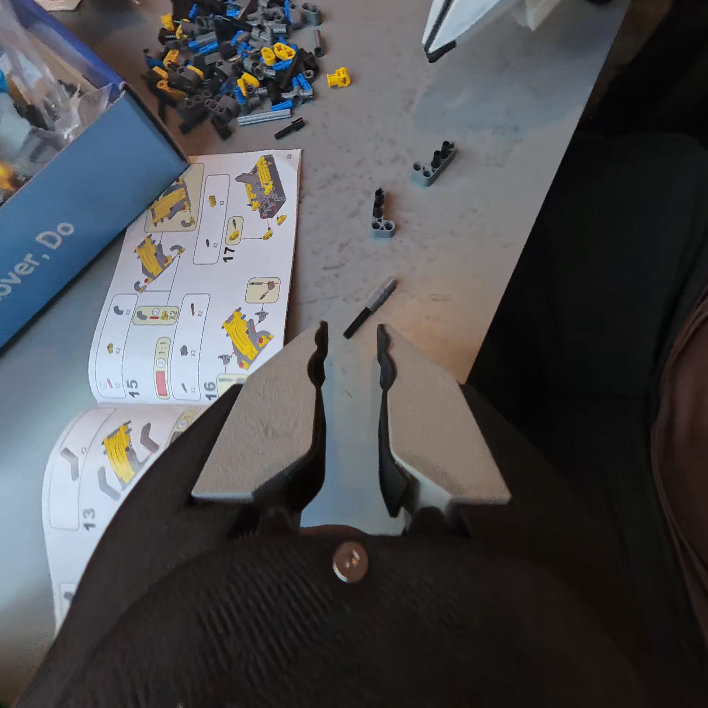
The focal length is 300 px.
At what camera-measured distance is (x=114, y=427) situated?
6.80 inches

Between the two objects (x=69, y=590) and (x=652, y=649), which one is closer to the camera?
(x=69, y=590)

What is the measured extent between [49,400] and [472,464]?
26.7 centimetres

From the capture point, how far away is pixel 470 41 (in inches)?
8.36

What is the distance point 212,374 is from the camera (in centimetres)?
18.2

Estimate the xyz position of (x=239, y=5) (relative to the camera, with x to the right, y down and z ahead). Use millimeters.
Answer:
(-90, -272, 232)

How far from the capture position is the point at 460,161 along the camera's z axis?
19.9 cm

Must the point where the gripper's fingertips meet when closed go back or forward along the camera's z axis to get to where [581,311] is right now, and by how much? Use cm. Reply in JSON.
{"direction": "forward", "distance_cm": 12.5}

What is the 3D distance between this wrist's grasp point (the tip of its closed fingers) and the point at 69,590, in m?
0.215

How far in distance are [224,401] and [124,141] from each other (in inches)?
7.69

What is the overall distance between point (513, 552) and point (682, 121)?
0.902 m

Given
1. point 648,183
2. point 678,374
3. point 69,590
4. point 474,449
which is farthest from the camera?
point 648,183

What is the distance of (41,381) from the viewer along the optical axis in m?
0.203

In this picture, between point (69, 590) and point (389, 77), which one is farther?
point (389, 77)

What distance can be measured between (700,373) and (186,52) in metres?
0.454

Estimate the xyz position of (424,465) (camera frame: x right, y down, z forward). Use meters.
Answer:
(0.016, 0.026, 0.070)

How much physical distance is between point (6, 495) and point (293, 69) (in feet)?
1.147

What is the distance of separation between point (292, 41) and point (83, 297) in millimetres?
248

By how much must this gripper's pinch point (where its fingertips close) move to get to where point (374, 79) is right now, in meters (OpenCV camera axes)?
(0.015, -0.185, 0.064)

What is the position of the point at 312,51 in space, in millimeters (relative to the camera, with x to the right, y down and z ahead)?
(-32, -230, 226)

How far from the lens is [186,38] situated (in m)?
0.233

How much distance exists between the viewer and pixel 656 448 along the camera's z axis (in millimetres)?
223

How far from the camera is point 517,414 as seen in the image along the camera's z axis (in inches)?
11.70

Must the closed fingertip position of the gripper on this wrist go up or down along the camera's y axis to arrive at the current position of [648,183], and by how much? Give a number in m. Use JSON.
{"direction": "up", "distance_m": 0.136}

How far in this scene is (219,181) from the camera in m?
0.214

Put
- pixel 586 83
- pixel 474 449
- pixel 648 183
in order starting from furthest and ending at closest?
pixel 648 183, pixel 586 83, pixel 474 449

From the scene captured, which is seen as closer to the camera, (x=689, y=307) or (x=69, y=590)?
(x=69, y=590)
